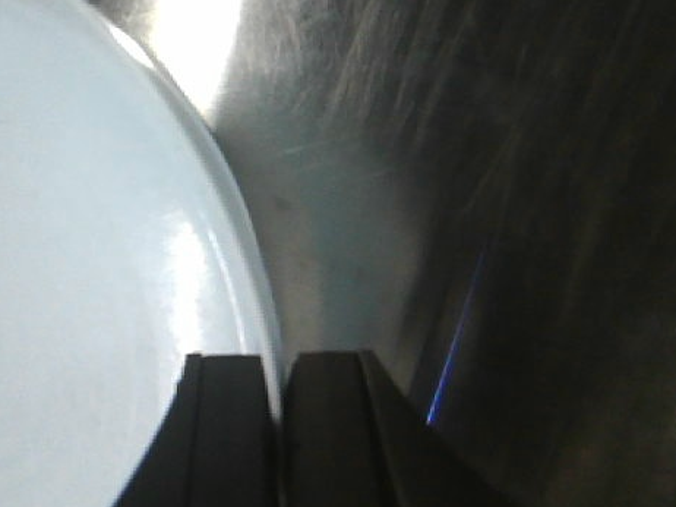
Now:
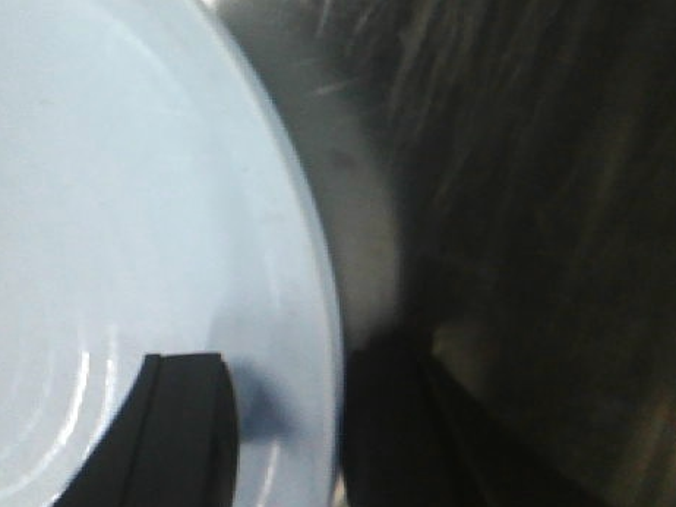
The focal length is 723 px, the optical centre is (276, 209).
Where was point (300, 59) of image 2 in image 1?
[254, 137]
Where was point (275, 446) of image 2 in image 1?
hidden
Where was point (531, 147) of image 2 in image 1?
[402, 195]
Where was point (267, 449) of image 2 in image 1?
hidden
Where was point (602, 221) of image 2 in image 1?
[447, 243]
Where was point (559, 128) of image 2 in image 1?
[419, 182]
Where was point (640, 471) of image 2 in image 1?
[477, 411]
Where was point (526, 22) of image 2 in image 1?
[396, 115]
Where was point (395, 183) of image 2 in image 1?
[316, 220]
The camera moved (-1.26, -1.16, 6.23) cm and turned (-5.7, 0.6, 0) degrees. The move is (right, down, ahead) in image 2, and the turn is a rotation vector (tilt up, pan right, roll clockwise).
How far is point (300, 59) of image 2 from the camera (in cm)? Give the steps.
Same point in image 1: (254, 137)
Lens distortion: small
Corrected for the turn = (254, 137) rotated by (5.7, -0.6, 0) degrees = (246, 63)
Disparity in x = 246 − 300 = -54 px
Pixels from centre = 246 − 276 = -30 px
Depth = (focal length × move right − pixels from centre × move ahead) / disparity = (723 × (-1.26) − (-30) × 6.23) / (-54) = (-910.98 − (-186.9)) / (-54) = -724.08 / (-54) = 13.4 cm
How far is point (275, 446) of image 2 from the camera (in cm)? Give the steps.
Same point in image 1: hidden, so can't triangulate
Estimated depth ≈ 12.4 cm
